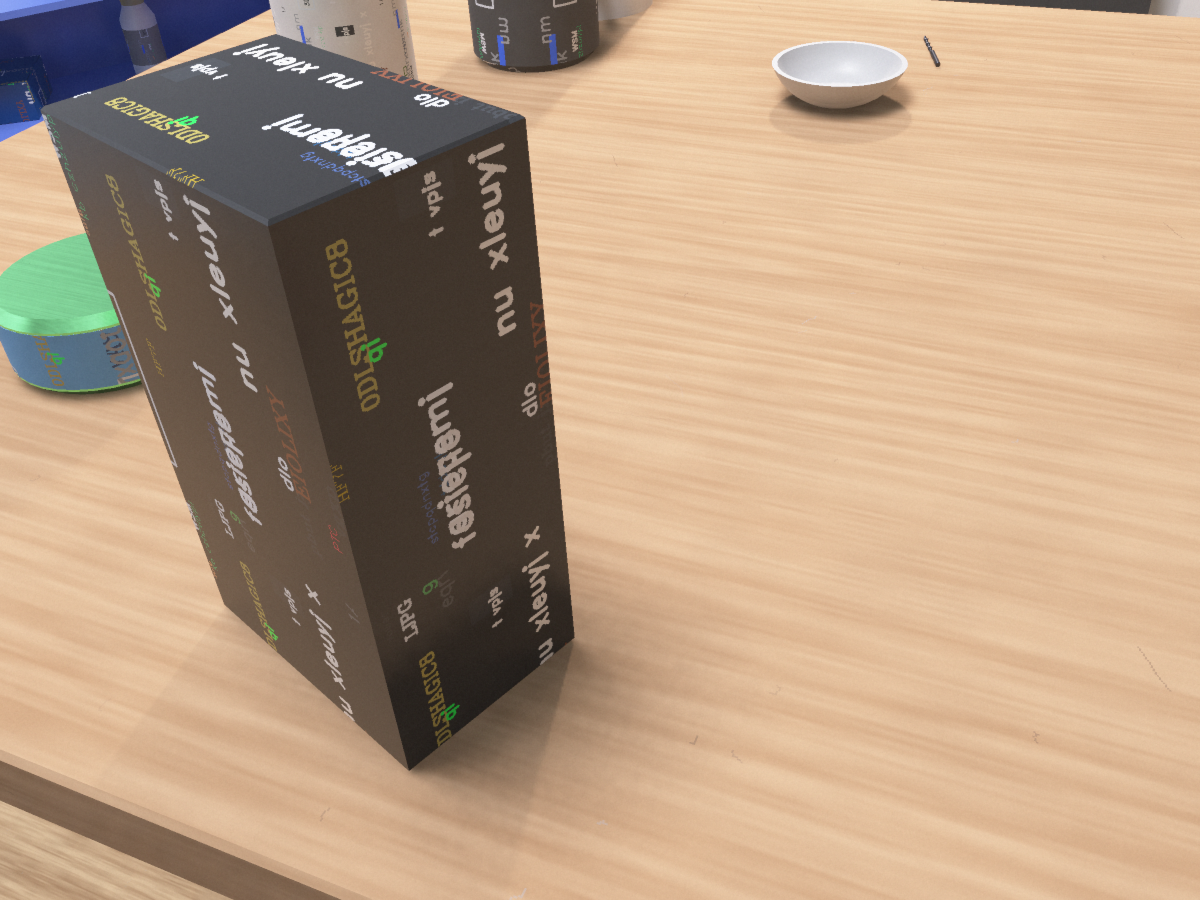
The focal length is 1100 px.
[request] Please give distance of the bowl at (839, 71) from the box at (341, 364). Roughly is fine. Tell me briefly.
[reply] Somewhere around 0.53 metres.
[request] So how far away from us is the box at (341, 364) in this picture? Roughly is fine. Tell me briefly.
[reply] About 0.22 metres.
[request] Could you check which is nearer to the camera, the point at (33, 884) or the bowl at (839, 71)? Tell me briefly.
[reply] It's the bowl at (839, 71).
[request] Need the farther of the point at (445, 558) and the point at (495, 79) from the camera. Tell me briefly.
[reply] My answer is the point at (495, 79).
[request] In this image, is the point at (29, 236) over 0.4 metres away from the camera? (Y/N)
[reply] Y
